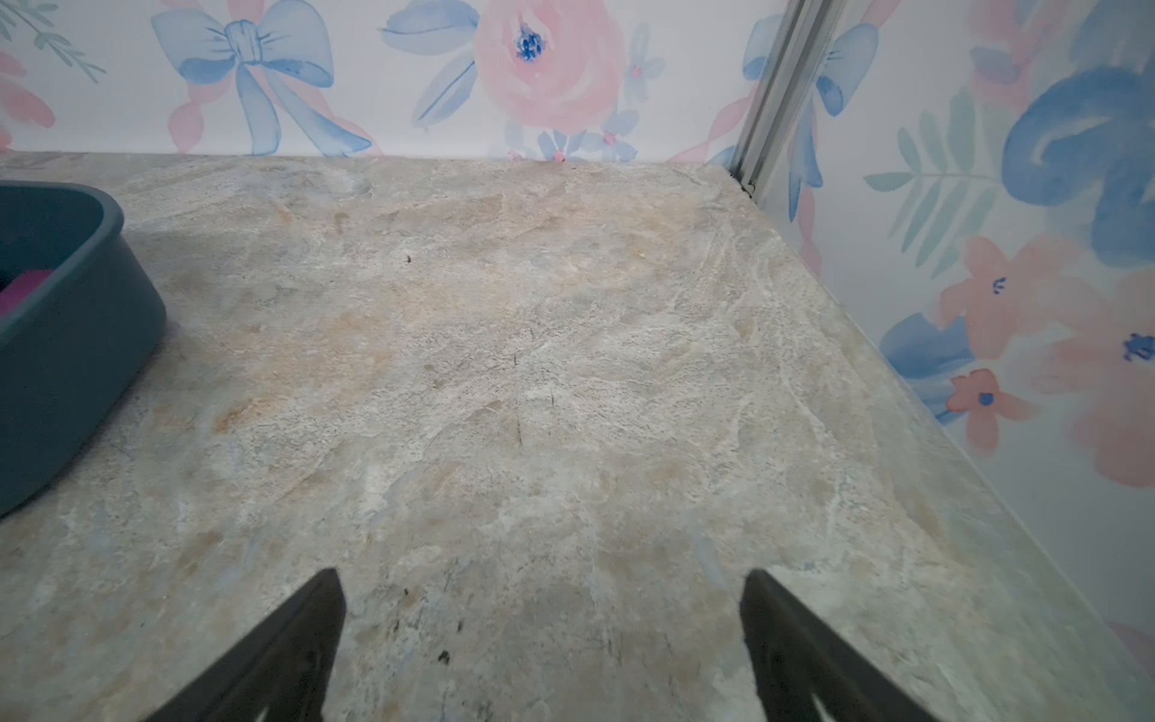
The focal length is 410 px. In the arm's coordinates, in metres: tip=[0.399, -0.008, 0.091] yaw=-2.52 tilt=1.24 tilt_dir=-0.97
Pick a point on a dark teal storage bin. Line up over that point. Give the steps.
Dark teal storage bin: pixel (82, 332)
Where the gripper would land: (539, 668)
Gap right in the picture: about -0.215 m
Gap up in the picture: about 0.106 m
Picture right, in the arm's axes = (cos(yaw), sin(yaw)) = (cos(-2.52), sin(-2.52)) = (-0.813, -0.582)
Picture up, in the arm's axes = (-sin(yaw), cos(yaw)) = (0.582, -0.813)
Move = gap right * picture right + gap up * picture up = -0.215 * (-0.813, -0.582) + 0.106 * (0.582, -0.813) = (0.236, 0.039) m
Target = tip + move = (0.399, -0.008) + (0.236, 0.039) = (0.635, 0.031) m
Length of the move = sqrt(0.236^2 + 0.039^2) = 0.239 m
Lined up already (within 0.02 m)? 0.239 >= 0.02, so no
